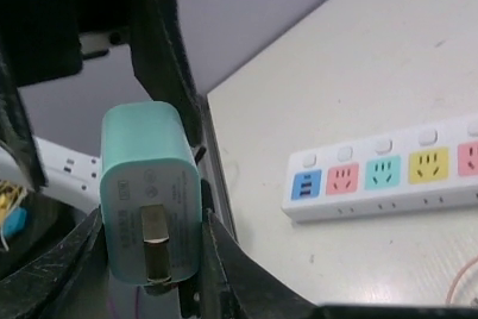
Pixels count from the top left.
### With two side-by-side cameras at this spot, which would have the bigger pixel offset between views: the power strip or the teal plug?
the teal plug

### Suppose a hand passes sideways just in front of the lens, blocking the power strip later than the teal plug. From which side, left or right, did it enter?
left

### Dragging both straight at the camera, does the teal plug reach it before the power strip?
yes

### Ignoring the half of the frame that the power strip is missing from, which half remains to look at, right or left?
right

